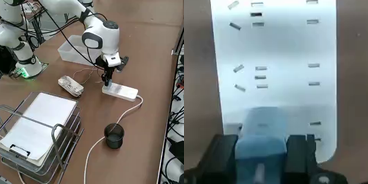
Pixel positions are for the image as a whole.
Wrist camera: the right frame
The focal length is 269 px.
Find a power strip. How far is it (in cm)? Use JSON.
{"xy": [272, 19], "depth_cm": 16.9}
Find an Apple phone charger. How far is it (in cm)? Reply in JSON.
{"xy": [261, 143], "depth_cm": 12.9}
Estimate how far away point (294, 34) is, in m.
0.171
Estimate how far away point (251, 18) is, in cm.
16.9
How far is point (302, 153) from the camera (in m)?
0.126
